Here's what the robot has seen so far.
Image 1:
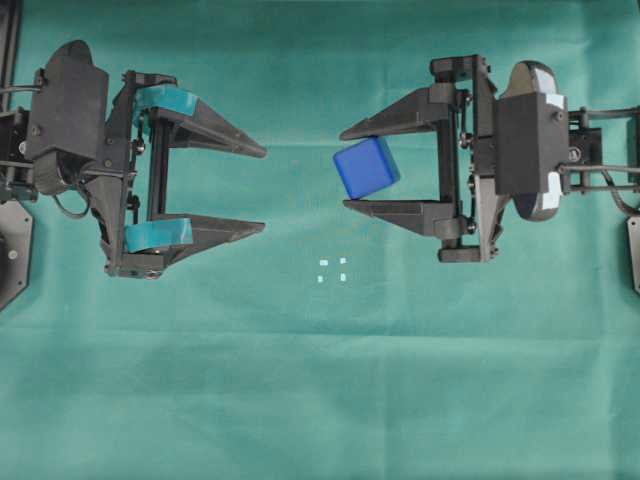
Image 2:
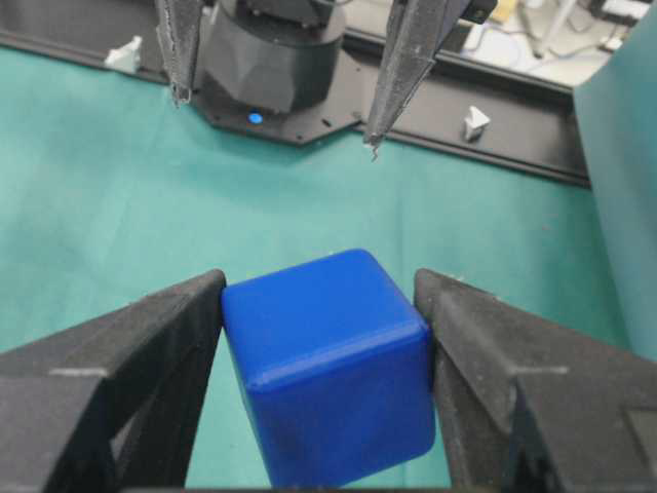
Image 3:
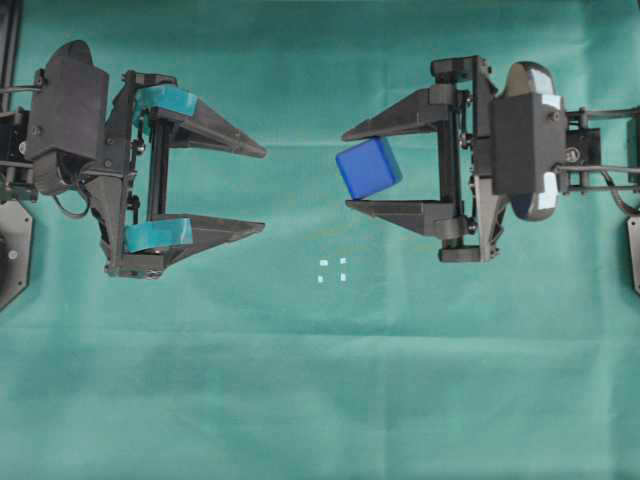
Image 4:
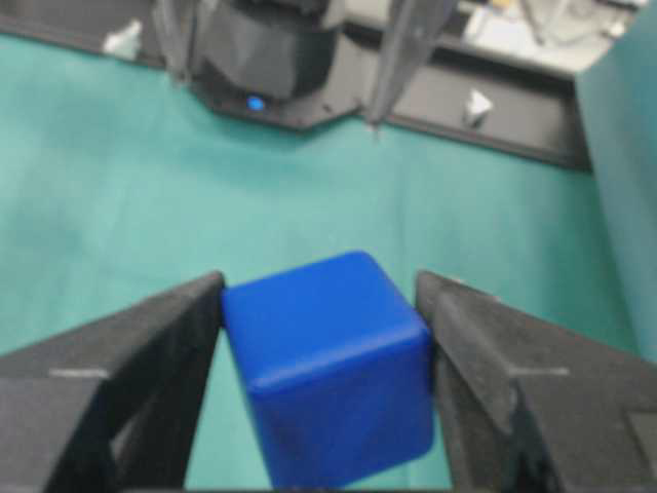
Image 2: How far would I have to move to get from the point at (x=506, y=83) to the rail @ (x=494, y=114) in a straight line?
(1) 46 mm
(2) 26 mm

1

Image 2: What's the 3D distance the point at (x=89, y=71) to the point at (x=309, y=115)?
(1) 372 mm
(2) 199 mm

2

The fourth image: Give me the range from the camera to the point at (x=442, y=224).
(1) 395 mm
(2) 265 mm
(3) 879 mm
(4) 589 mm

4

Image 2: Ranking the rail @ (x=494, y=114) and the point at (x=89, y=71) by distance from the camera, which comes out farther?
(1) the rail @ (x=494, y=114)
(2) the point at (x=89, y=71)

1

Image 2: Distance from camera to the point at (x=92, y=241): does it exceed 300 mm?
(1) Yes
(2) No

1

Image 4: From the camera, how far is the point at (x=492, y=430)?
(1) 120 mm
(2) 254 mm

1

